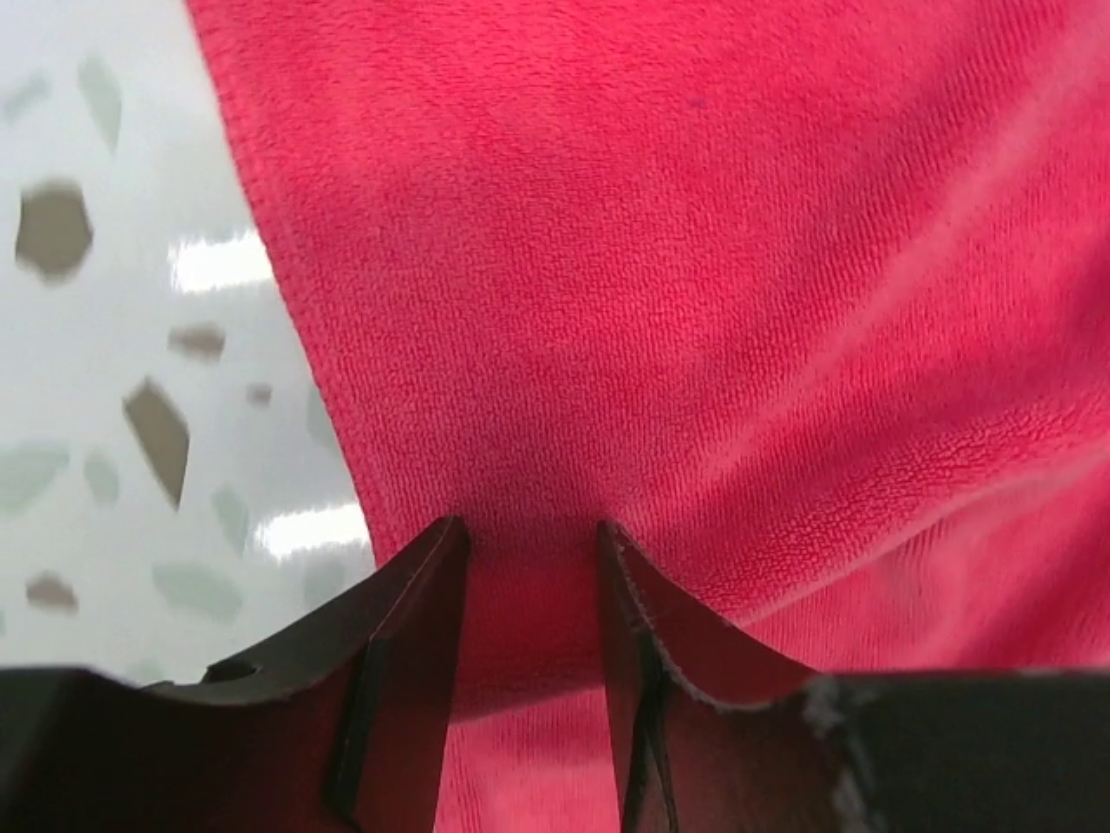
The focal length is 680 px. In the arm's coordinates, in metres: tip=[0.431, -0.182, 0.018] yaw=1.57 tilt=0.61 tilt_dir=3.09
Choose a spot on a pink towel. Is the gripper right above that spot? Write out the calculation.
Pink towel: at (737, 278)
Going straight down, the gripper lands at: (528, 533)
Error right in the image ≈ 0.042 m
Error up in the image ≈ 0.055 m
Image right, in the arm's axes = (cos(yaw), sin(yaw)) = (cos(1.57), sin(1.57)) = (0.001, 1.000)
Image up, in the arm's axes = (-sin(yaw), cos(yaw)) = (-1.000, 0.001)
Move = error right * image right + error up * image up = 0.042 * (0.001, 1.000) + 0.055 * (-1.000, 0.001) = (-0.055, 0.042) m
New position = tip + move = (0.431, -0.182) + (-0.055, 0.042) = (0.376, -0.140) m
Length of the move = sqrt((-0.055)^2 + 0.042^2) = 0.069 m
Lined up (within 0.02 m)? 0.069 >= 0.02, so no
